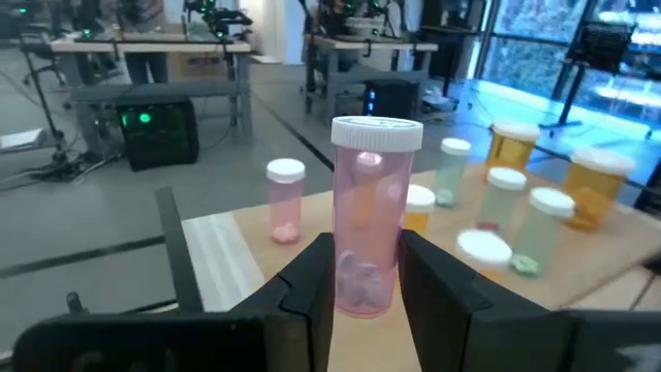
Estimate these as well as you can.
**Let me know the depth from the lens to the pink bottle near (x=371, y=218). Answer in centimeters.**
9.5

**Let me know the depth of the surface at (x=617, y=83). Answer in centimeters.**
356.6

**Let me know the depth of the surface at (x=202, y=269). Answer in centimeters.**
22.7

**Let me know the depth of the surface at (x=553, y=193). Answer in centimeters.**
23.2

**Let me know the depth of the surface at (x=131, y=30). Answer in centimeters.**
246.0

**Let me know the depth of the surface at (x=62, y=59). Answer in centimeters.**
224.5

